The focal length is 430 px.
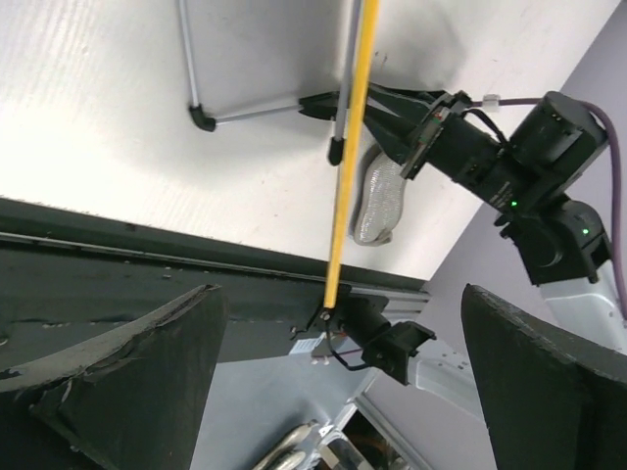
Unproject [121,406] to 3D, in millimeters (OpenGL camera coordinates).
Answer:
(-37, -33, -84)

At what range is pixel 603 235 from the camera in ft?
1.19

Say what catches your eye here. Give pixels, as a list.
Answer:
- whiteboard (349, 166)

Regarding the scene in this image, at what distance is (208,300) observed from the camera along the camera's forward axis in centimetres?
13.2

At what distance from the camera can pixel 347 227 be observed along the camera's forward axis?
0.55 meters

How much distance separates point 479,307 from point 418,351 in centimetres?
46.6

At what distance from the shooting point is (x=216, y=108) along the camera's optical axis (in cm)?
33.7

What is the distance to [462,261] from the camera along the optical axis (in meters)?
0.86

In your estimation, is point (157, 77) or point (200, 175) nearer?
point (157, 77)

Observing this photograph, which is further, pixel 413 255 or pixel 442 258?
pixel 442 258

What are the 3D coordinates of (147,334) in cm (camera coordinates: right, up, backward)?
(-3.7, -2.2, -9.7)

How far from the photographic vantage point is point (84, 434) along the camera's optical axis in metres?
0.07

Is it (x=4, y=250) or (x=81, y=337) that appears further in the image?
(x=81, y=337)

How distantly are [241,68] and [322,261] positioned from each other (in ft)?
0.96

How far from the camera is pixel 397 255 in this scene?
687mm

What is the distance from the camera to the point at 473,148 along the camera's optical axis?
38.2 centimetres

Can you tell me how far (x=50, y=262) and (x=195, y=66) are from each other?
7.05 inches

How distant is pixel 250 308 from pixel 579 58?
717 mm
